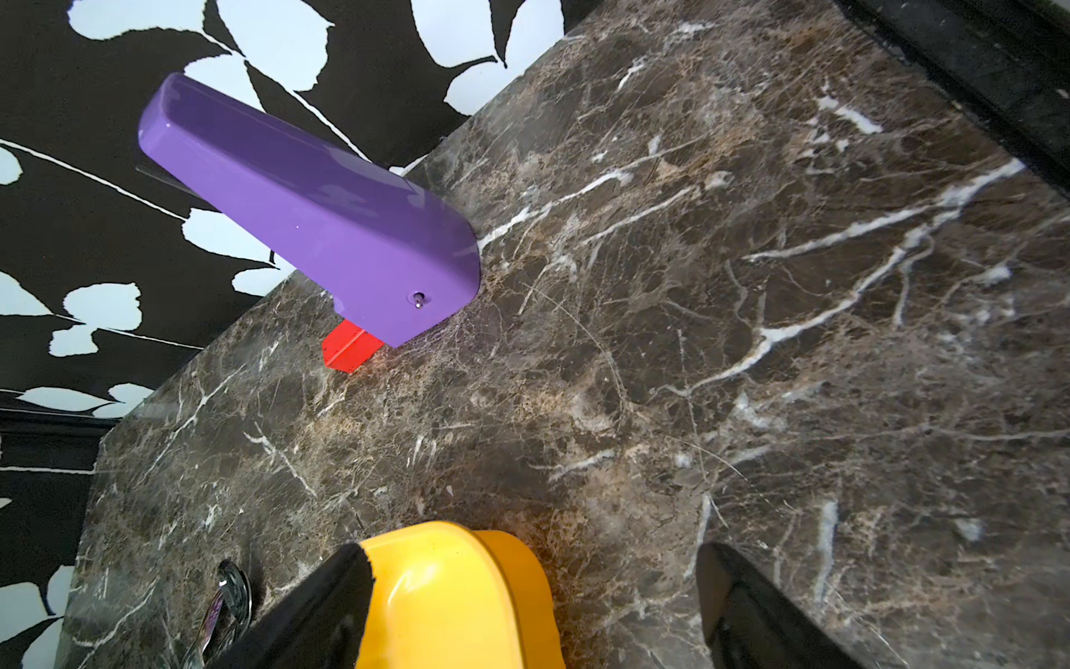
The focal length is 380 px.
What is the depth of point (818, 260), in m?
0.207
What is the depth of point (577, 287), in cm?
27.7
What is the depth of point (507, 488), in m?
0.262
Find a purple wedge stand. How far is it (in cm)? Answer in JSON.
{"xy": [377, 240], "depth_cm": 25.3}
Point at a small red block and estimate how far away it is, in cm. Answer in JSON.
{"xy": [351, 344], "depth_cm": 34.6}
